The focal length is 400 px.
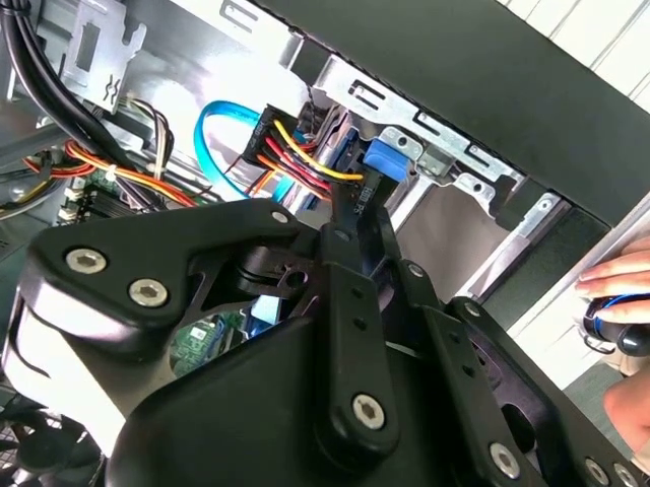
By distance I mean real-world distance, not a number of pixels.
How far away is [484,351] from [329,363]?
5.8 cm

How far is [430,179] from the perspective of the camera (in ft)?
0.520

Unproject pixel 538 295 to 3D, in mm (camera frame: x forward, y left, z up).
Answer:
(162, -87, -22)

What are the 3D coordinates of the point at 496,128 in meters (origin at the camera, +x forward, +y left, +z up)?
(0.132, -0.057, 0.037)

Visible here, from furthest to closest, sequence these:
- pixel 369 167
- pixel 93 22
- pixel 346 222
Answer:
pixel 93 22 → pixel 369 167 → pixel 346 222

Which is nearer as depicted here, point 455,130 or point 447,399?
point 447,399

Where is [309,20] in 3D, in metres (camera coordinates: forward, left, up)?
(0.119, 0.004, 0.066)

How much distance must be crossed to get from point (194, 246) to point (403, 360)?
53 mm

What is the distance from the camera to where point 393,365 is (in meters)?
0.087

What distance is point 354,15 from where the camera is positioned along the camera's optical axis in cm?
11.8

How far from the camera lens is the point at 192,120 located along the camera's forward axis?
0.997ft

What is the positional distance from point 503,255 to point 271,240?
9.9cm

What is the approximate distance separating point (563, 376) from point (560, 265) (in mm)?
332

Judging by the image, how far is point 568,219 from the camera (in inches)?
5.79

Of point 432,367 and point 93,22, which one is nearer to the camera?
point 432,367

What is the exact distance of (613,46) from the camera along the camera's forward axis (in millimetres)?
279

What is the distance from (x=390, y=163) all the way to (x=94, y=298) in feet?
0.368

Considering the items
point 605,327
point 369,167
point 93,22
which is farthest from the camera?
point 605,327

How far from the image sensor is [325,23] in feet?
0.392

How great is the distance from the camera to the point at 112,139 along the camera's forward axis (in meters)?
0.224

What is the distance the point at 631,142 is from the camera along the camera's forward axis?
0.133 metres

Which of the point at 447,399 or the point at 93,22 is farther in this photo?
the point at 93,22
